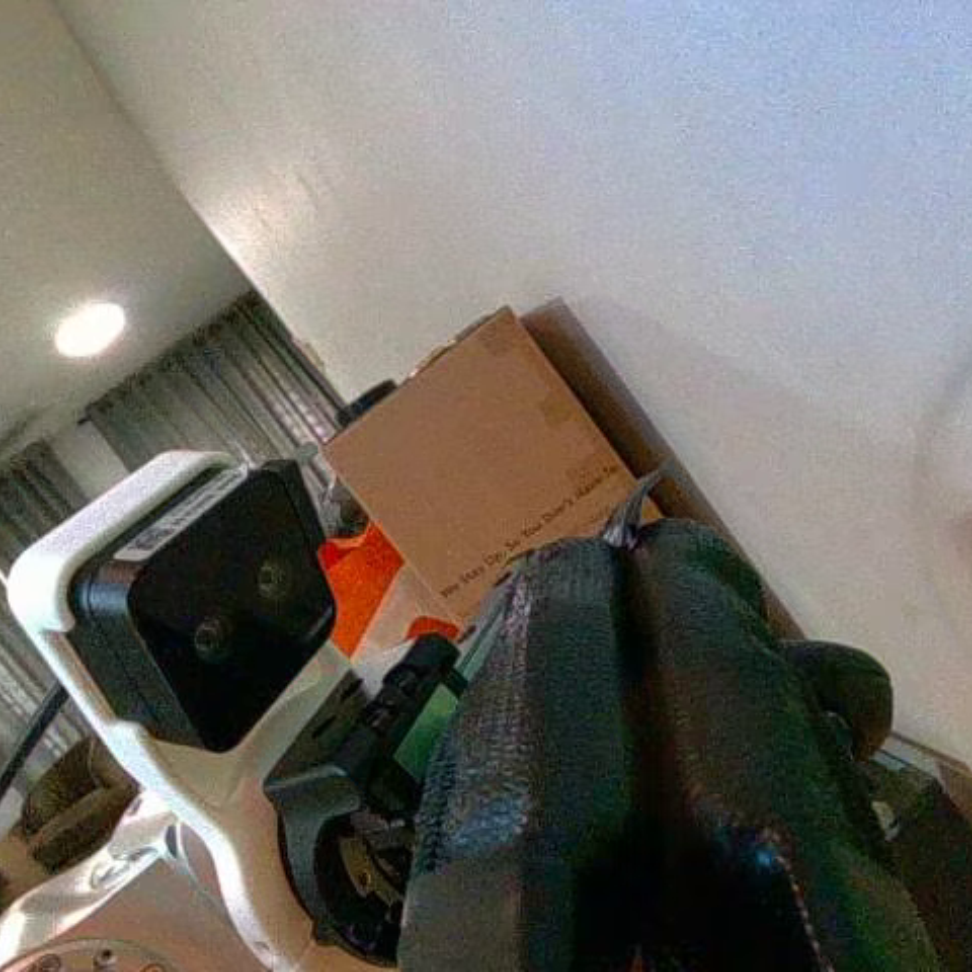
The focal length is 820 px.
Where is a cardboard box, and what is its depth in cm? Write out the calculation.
Location: (478, 464)
Opposite edges: (390, 537), (574, 398)
Apparent span = √((574 − 390)² + (537 − 398)²) = 231 px
True span ≈ 18.2 cm
Depth = focal length × true span / apparent span = 820 × 18.2 / 231 = 64.6 cm
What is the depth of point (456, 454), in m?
0.637
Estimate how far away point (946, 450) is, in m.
0.335
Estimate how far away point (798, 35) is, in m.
0.267
